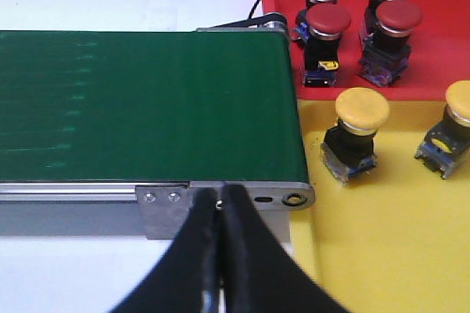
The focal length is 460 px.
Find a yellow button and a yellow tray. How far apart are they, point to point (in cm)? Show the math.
Yellow button: pixel (362, 108), depth ≈ 32.4 cm
Yellow tray: pixel (416, 248), depth ≈ 33.3 cm
Gap across the image ≈ 10.8 cm
Depth gap = 33.3 - 32.4 = 0.9 cm
Distance = √(gap across the image² + depth gap²) = √(10.8² + 0.9²) = 10.8 cm
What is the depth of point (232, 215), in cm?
9.5
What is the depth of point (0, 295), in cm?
31.3
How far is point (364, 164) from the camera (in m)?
0.35
